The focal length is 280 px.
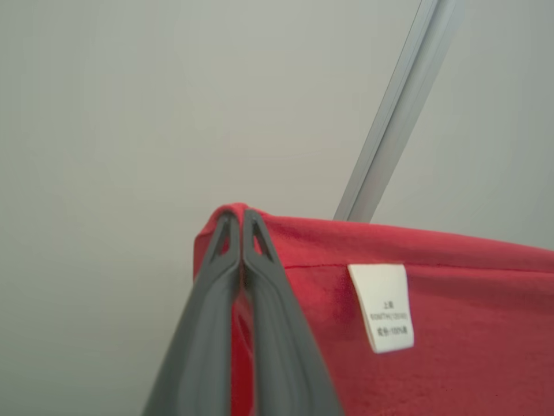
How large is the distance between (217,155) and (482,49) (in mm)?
431

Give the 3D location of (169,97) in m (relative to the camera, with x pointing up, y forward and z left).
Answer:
(0.138, 0.339, 0.135)

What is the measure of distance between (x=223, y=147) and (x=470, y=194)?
18.25 inches

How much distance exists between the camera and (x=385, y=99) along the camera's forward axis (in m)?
0.430

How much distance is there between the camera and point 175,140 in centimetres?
36.1

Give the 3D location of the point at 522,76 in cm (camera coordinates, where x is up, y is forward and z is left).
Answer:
(21.5, 47.9, -40.2)

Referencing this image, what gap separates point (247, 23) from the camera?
1.096 ft

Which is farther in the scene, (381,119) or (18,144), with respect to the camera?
(381,119)

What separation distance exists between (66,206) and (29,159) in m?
0.073

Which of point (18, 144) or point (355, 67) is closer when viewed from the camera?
point (18, 144)

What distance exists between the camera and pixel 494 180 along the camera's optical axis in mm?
554

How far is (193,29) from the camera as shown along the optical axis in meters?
0.319

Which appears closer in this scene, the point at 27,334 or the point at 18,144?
the point at 18,144

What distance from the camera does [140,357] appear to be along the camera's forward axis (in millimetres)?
477

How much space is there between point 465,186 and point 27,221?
0.704m

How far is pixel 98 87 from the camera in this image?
1.020 ft

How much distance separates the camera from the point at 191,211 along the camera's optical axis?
405mm
